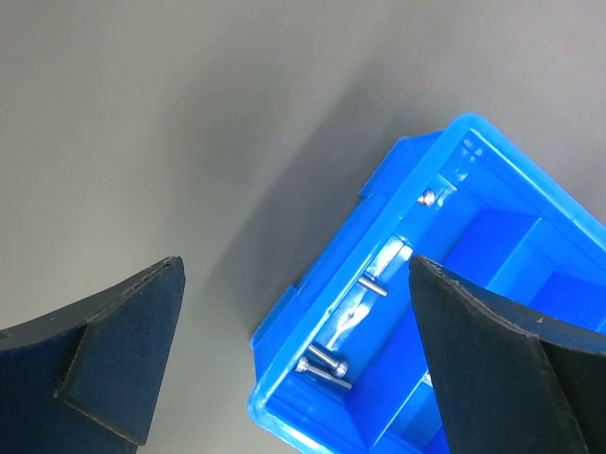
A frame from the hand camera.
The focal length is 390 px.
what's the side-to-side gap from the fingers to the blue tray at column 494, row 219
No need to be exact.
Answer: right 14 centimeters
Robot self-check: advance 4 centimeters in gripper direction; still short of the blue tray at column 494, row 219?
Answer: yes
